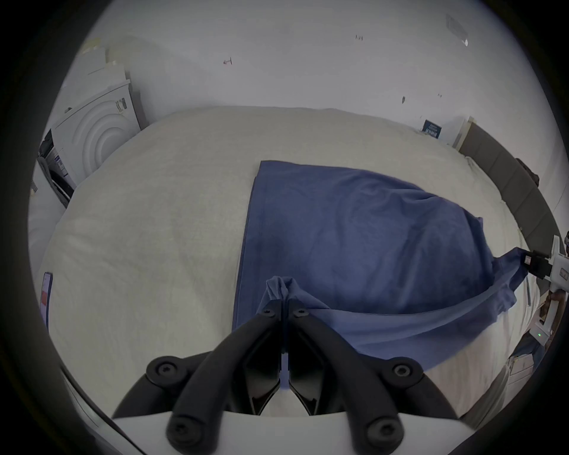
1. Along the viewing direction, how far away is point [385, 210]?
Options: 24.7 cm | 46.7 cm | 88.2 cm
24.7 cm
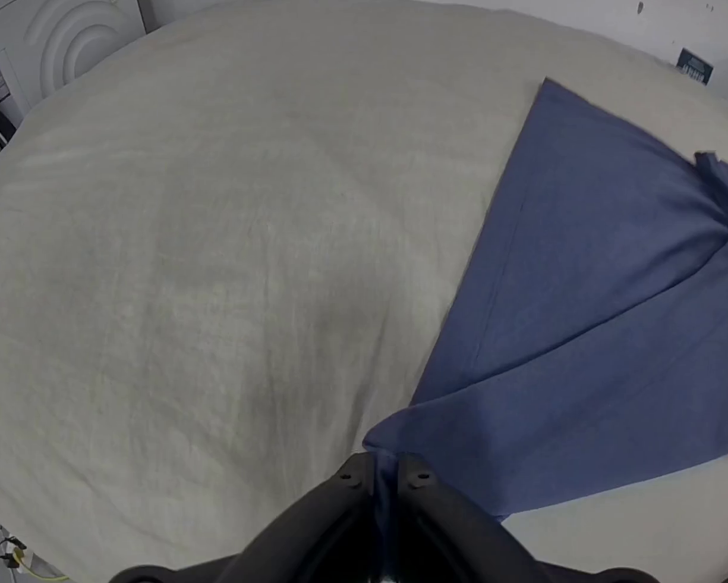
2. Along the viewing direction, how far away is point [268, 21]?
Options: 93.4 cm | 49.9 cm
49.9 cm
